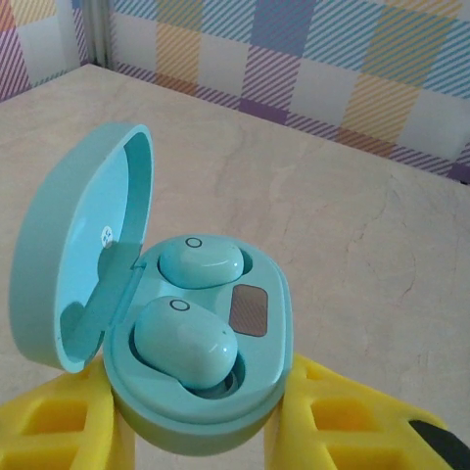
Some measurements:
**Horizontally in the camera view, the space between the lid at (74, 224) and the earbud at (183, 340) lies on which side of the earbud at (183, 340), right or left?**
Left

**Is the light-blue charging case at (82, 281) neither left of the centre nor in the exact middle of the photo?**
No

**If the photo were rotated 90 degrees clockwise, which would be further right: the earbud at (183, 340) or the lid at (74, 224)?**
The lid

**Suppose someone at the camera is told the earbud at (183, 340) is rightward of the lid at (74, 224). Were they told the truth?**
Yes

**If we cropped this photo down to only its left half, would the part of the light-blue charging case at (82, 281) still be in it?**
Yes

